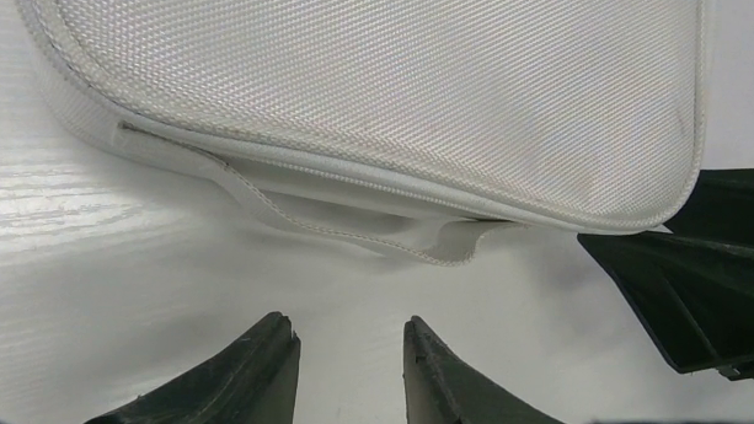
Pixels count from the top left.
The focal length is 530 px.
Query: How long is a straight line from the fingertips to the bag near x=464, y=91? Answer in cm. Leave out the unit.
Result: 8.6
